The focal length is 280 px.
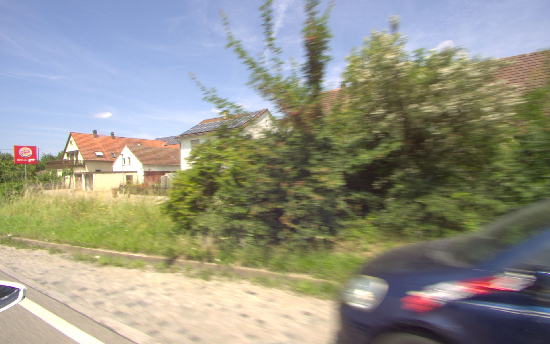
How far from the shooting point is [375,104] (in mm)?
4993

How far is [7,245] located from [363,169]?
790 cm

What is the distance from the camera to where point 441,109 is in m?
4.26

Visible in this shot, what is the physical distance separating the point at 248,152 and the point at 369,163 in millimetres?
2222

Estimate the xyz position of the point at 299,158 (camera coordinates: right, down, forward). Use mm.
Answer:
(402, -288, 4617)

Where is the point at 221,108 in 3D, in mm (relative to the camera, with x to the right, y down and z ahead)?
(-994, -1217, 5170)

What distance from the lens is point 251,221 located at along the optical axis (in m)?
4.93

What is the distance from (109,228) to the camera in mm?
6532

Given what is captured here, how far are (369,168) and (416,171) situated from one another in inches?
33.8

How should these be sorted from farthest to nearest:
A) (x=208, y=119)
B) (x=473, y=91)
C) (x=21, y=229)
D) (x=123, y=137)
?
(x=123, y=137)
(x=208, y=119)
(x=21, y=229)
(x=473, y=91)

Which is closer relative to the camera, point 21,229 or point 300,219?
point 300,219

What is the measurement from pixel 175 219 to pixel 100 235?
5.92 feet

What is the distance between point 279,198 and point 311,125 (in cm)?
125

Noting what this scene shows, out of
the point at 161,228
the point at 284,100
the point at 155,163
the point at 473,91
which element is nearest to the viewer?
the point at 284,100

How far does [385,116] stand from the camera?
4856mm

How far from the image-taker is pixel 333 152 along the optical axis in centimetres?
462

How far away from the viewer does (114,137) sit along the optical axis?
54.9m

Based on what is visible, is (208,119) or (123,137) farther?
(123,137)

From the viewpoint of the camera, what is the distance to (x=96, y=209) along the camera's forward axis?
7766 millimetres

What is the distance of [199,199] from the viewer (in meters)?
5.38

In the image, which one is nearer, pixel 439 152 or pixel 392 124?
pixel 392 124

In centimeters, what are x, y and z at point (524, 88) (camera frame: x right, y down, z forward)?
(419, -143, 472)

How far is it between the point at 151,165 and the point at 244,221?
41.6 m
